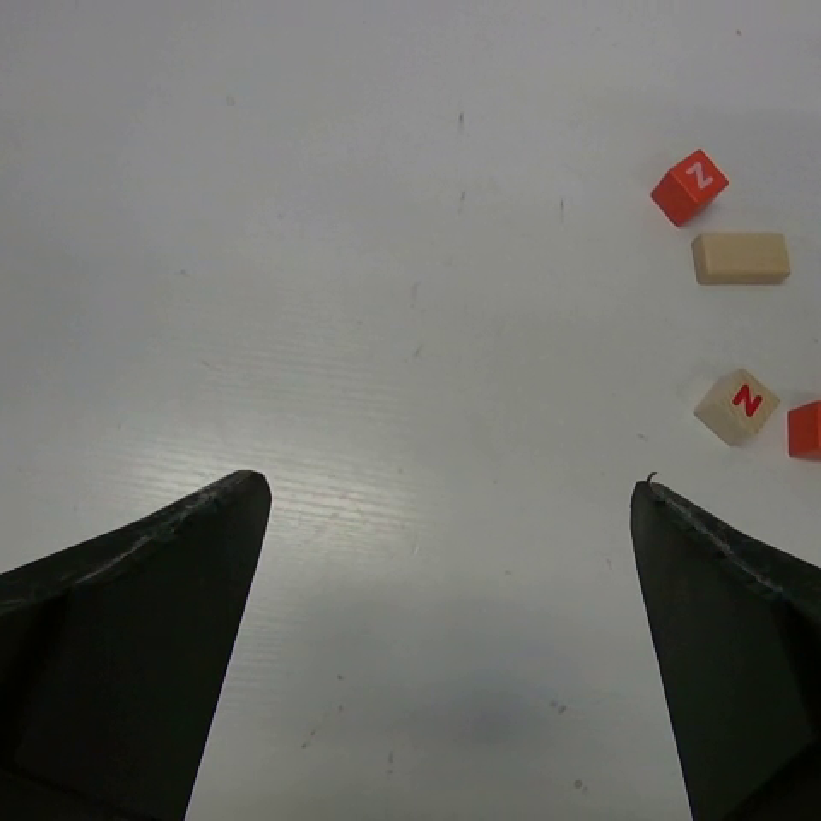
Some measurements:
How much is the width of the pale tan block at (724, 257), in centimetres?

3.2 centimetres

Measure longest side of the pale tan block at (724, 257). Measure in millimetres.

61 millimetres

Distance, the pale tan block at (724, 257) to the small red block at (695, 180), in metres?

0.051 metres

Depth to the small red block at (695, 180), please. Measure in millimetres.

412 millimetres

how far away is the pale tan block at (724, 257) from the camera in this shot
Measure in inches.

16.6 inches

